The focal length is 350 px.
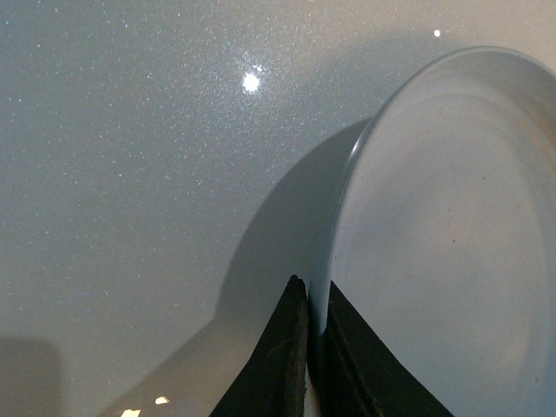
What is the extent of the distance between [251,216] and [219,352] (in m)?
0.046

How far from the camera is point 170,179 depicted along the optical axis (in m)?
0.110

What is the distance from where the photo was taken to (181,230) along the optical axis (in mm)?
110

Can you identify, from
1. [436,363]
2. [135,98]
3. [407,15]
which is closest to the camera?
[135,98]

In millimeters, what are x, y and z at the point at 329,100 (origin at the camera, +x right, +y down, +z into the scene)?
(20, -44, 135)

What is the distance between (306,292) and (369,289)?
0.124ft

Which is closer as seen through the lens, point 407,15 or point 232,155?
point 232,155

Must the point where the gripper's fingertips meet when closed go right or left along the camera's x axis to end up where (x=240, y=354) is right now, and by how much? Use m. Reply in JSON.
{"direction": "left", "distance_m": 0.021}

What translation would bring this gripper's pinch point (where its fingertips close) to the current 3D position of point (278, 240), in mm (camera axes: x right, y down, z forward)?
(-9, -12, 20)

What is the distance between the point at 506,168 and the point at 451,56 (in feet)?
0.237

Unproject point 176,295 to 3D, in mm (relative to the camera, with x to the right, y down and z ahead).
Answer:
(-32, 26, 109)

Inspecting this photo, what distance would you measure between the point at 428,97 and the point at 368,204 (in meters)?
0.047

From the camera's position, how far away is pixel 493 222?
0.154 metres

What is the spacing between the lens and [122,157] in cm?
10.5

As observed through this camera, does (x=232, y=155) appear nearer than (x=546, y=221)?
Yes

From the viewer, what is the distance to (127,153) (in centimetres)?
10.5

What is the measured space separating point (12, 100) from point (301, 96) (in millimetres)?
90

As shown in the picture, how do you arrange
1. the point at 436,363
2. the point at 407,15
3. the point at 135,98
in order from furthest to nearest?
1. the point at 407,15
2. the point at 436,363
3. the point at 135,98

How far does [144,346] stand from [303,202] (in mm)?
70

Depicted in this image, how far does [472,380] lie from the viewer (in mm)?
144

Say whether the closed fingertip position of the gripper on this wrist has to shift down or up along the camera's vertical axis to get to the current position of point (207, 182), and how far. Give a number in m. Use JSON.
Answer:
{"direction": "up", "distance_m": 0.032}

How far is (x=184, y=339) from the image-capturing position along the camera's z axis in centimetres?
11.0

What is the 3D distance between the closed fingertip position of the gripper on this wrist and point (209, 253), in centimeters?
3.4

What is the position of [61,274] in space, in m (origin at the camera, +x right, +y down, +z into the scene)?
(-0.061, 0.017, 0.097)

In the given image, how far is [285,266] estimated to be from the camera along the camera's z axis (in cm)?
12.1

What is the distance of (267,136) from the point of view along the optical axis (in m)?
0.123

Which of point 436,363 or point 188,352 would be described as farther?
point 436,363
